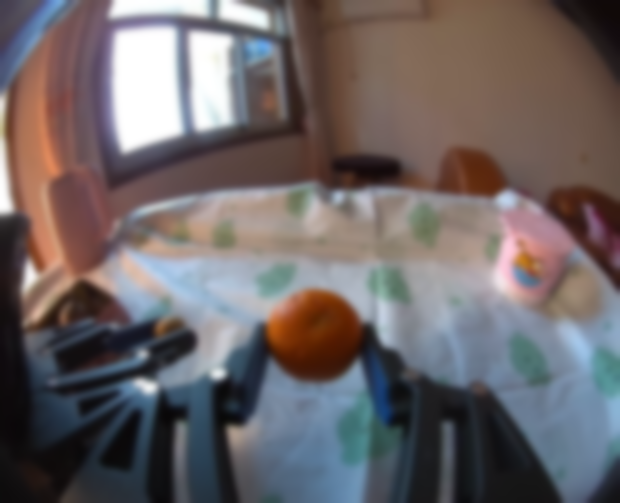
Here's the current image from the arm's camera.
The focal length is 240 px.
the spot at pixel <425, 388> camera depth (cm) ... 7
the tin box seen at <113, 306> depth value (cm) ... 17
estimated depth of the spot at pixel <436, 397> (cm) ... 6
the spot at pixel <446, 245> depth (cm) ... 27
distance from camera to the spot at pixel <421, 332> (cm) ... 18
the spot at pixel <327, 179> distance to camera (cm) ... 224
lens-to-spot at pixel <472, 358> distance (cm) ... 15
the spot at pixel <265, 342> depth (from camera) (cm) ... 10
